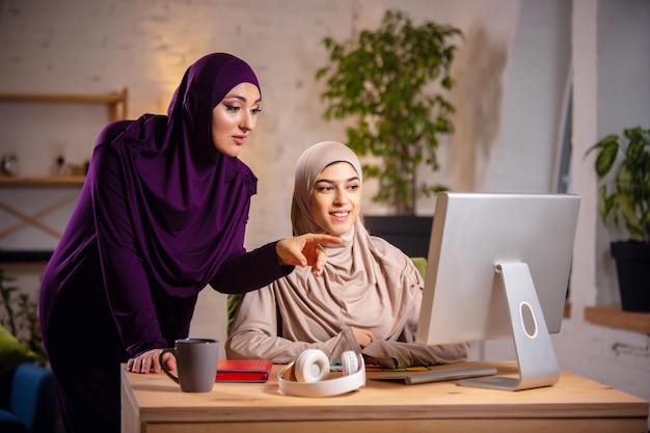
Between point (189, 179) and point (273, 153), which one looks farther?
point (273, 153)

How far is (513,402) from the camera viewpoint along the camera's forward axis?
1640 mm

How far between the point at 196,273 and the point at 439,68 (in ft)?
10.8

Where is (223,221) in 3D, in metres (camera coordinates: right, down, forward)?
(-0.25, 0.01, 2.17)

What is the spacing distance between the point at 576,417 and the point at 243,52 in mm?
4035

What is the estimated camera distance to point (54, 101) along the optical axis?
5.09 meters

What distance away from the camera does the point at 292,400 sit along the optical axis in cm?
159

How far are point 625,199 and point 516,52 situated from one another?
120cm

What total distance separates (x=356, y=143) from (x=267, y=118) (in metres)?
0.79

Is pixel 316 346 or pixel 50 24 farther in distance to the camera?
pixel 50 24

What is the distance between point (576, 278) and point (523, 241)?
226 centimetres

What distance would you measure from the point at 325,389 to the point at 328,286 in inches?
23.9

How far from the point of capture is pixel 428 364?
204 cm

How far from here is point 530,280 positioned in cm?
181

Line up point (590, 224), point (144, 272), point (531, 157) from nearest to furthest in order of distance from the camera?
point (144, 272), point (590, 224), point (531, 157)

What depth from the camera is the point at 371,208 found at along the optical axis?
553 cm

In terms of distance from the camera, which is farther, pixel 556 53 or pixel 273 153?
pixel 273 153

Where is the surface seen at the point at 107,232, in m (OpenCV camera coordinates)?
(-0.50, 0.04, 1.99)

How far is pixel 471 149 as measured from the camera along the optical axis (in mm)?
4883

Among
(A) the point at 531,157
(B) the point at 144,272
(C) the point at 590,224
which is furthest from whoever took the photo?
(A) the point at 531,157

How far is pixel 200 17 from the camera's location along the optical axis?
5242 mm

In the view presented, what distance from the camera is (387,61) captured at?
4695 mm

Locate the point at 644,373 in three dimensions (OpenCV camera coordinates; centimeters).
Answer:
(125, 62, 342)
